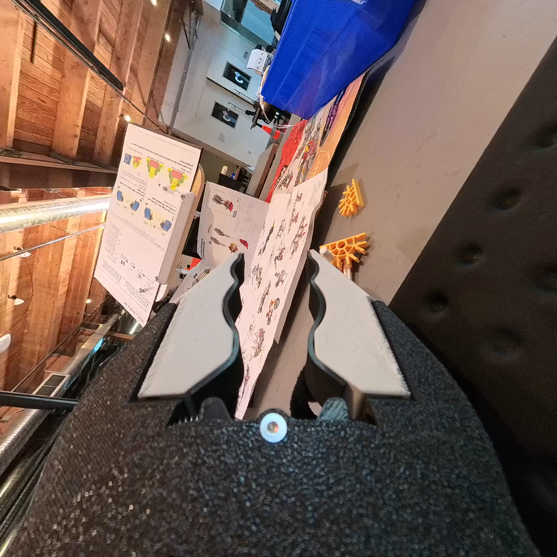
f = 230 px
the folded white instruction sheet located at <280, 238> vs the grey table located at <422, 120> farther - The folded white instruction sheet
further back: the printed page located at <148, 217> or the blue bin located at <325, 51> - The printed page
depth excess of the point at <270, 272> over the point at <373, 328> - 24.3 centimetres
